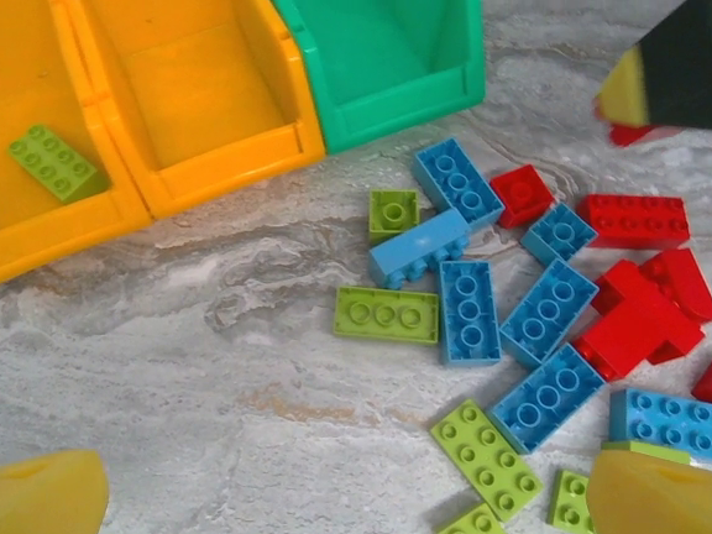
Prompt: Would pulling the lime green lego located at (67,174) to the left bring it closer to the centre of the photo?
A) yes
B) no
Response: B

Prompt: If this shot were printed on clear film and looked at from the front, would the lime green lego located at (67,174) appear on the left or right of the blue brick located at (550,394)?
A) right
B) left
Response: B

Prompt: Cropping away the upper part of the picture bit by bit, which of the blue brick located at (550,394) or the lime green lego located at (67,174) is the last to remain?
A) the lime green lego
B) the blue brick
Response: B

